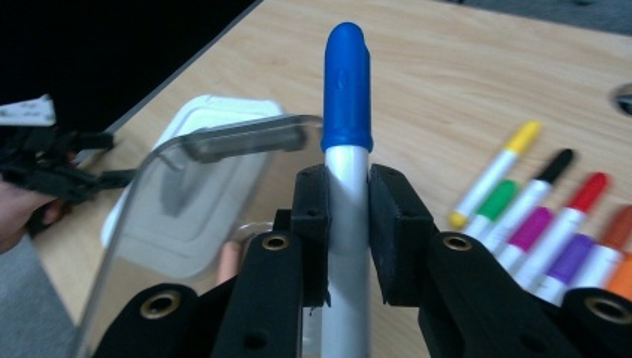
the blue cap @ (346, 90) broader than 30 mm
No

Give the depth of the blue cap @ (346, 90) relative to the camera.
Roughly 11.4 cm

